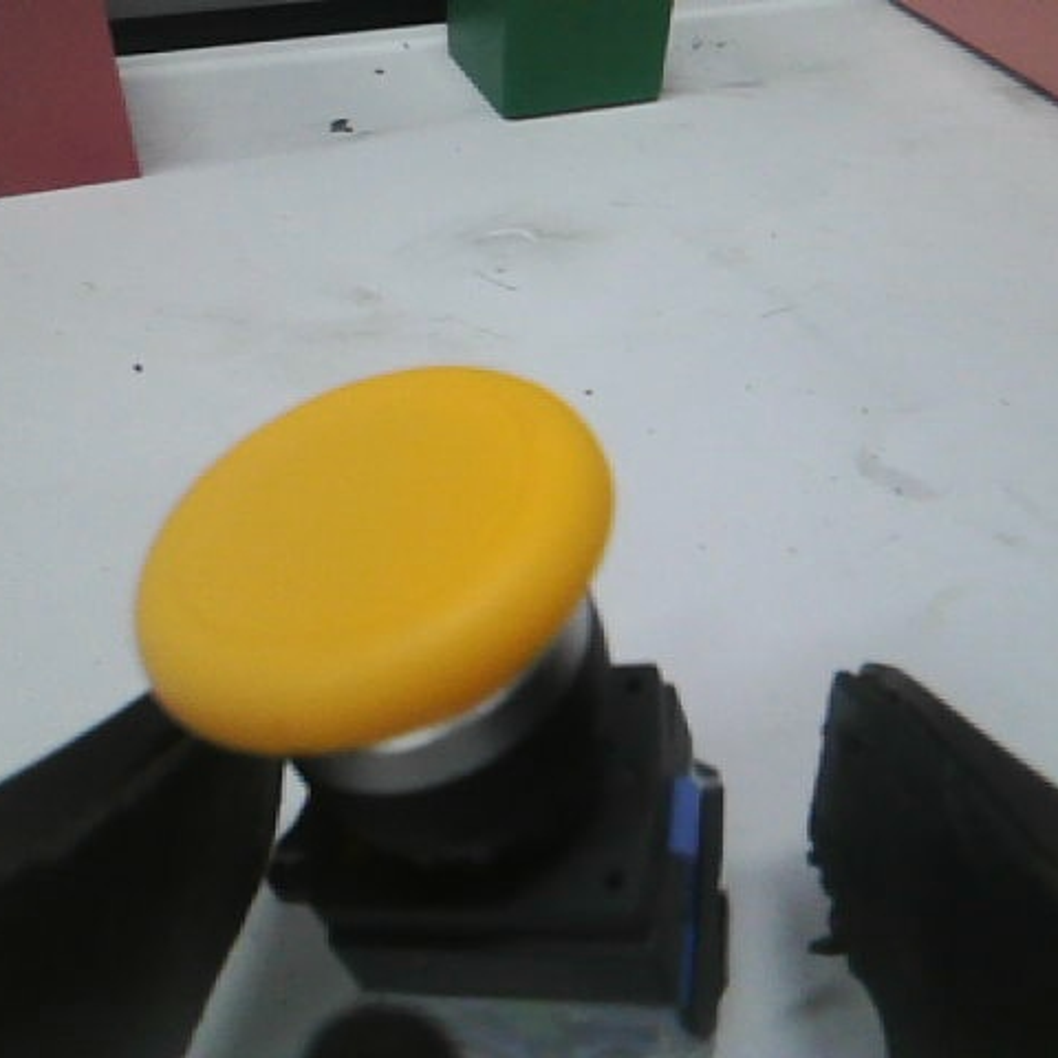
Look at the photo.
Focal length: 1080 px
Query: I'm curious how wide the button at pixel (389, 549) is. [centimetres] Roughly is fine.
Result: Somewhere near 4 centimetres.
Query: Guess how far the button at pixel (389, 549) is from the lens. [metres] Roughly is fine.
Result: 0.09 metres or so.
